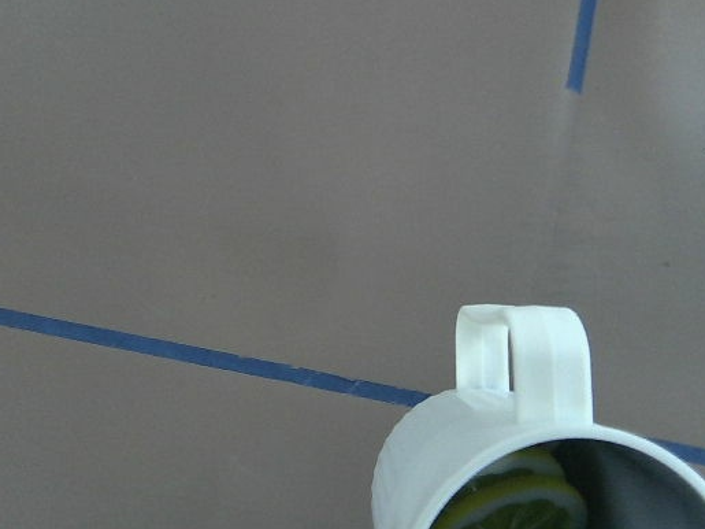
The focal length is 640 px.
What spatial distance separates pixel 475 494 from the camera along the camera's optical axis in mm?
198

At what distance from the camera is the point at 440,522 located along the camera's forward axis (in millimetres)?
196

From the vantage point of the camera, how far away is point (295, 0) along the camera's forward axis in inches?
15.83

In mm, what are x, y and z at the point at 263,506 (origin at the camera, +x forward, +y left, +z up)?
(382, 53, -144)

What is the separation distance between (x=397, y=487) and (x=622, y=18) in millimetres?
352

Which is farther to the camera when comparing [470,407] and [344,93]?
[344,93]

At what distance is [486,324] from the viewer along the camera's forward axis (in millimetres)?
232

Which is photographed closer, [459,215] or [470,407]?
[470,407]

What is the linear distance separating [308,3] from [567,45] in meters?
0.170

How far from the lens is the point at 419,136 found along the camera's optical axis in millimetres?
402

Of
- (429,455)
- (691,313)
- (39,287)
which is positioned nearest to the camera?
(429,455)

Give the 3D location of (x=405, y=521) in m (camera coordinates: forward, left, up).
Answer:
(0.186, -0.015, -0.074)

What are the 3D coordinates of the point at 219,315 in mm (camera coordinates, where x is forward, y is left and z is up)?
(387, 81, -31)

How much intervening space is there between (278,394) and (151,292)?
0.323 ft

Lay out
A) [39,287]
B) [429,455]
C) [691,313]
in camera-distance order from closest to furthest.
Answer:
[429,455]
[39,287]
[691,313]

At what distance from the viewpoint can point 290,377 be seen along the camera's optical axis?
15.26 inches

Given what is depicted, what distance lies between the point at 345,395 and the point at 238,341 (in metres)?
0.072

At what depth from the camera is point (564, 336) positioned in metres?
0.214

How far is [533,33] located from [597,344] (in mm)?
204

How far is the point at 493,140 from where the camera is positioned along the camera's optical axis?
40.5 cm

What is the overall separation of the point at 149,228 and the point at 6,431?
0.145 meters

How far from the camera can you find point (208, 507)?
380mm
